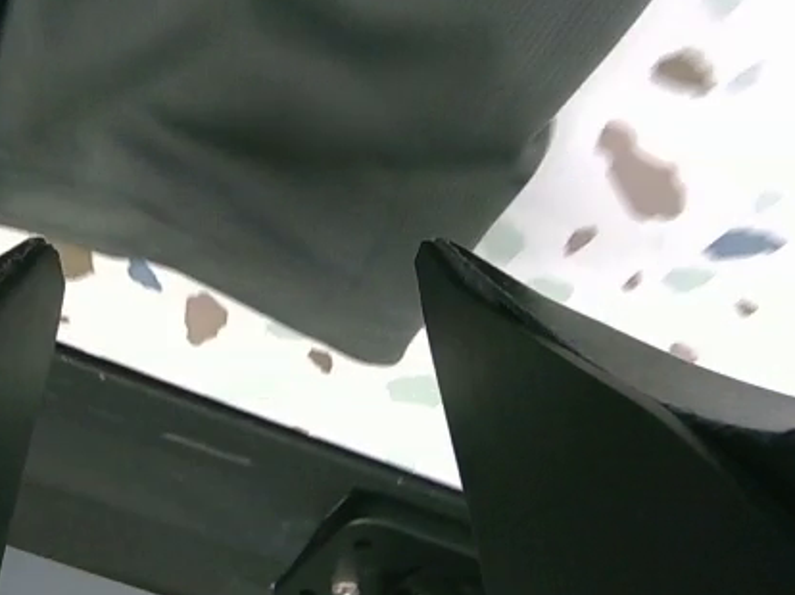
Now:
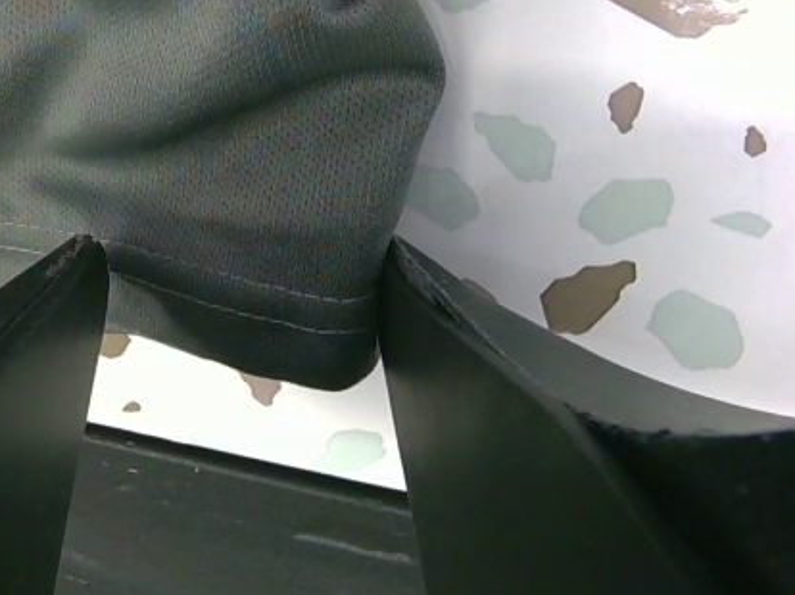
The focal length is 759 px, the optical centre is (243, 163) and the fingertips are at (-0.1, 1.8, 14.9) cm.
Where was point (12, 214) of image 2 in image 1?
[88, 164]
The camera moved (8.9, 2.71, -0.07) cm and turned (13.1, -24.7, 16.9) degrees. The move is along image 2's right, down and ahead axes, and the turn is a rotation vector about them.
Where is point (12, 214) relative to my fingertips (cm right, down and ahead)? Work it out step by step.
In image 1: (88, 164)
Lens distortion: small
Corrected for the turn = (88, 164) rotated by (-13.1, 24.7, -16.9) degrees = (452, 339)
Shift in x = 452 - 12 = 440 px
Pixels from centre = 452 - 243 = 209 px
Depth = (focal length * move right - pixels from centre * move ahead) / shift = (759 * 8.9 - 209 * (-0.07)) / 440 = (6755.1 - (-14.63)) / 440 = 6769.73 / 440 = 15.4 cm
Right of the camera = (x - centre x) * depth / focal length = (12 - 243) * 15.4 / 759 = -4.7 cm
Down from the camera = (y - centre y) * depth / focal length = (214 - 163) * 15.4 / 759 = 1.0 cm
From the fingertips = (right, down, depth) - fingertips = (-4.7, 1.0, 15.4) - (-0.1, 1.8, 14.9) = (-4.6, -0.8, 0.5) cm
Between the fingers? maybe
